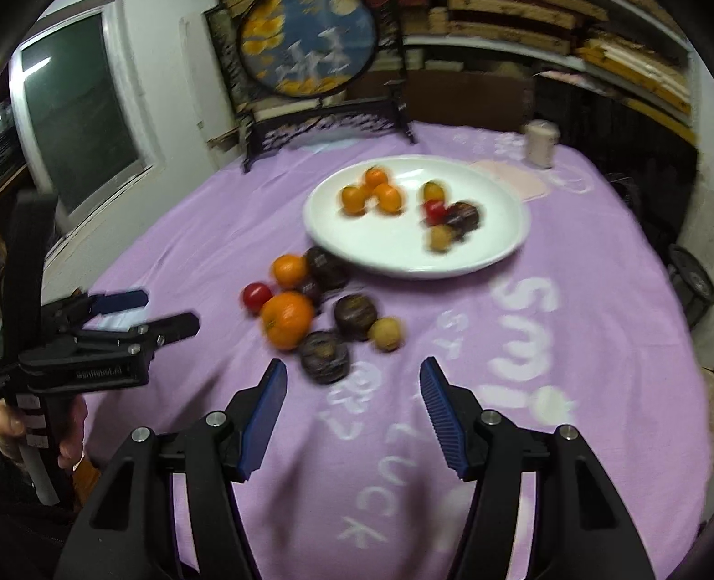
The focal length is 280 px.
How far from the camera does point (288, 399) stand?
19.2 centimetres

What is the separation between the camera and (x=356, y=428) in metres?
0.173

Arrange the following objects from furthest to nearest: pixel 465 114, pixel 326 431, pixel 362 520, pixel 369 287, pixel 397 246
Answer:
pixel 465 114 → pixel 397 246 → pixel 369 287 → pixel 326 431 → pixel 362 520

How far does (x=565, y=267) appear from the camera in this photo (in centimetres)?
24.0

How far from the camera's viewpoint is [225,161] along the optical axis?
139.1 cm

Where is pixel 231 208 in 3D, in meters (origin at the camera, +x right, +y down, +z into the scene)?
(-0.210, -0.137, 0.421)

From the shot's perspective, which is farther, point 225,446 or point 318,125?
point 318,125

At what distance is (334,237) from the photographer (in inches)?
11.99

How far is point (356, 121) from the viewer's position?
56.8 centimetres

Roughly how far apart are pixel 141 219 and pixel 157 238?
3.203ft

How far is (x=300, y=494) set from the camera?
142 millimetres

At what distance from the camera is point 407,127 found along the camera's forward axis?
0.538 meters

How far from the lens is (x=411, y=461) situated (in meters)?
0.151

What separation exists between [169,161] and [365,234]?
1359 mm

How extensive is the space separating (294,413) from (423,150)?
0.522 m

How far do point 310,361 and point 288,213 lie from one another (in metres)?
0.243

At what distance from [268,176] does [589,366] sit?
0.549 metres

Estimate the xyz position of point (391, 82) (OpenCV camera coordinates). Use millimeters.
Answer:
(76, -458, 493)

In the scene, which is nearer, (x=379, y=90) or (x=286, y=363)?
(x=286, y=363)

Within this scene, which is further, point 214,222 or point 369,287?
point 214,222

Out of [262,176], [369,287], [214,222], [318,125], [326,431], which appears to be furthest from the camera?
[318,125]

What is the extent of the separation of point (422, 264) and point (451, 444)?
207 mm

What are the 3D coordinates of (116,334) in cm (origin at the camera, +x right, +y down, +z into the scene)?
(-12.6, 2.3, 10.6)
